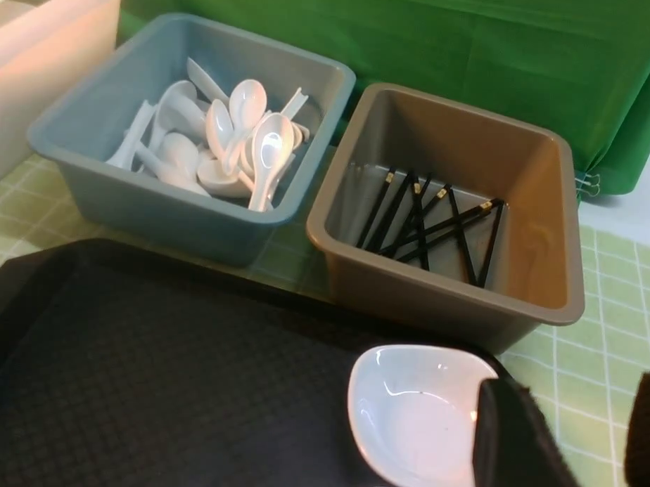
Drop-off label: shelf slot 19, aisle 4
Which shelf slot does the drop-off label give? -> The label gives shelf slot 19.
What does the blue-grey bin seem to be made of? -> Smooth, hard plastic
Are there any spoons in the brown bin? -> No, the brown bin holds dark sticks that look like chopsticks.
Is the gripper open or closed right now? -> The gripper looks open, with a gap between its two dark fingers.
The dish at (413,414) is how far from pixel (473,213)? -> About 29.0 centimetres
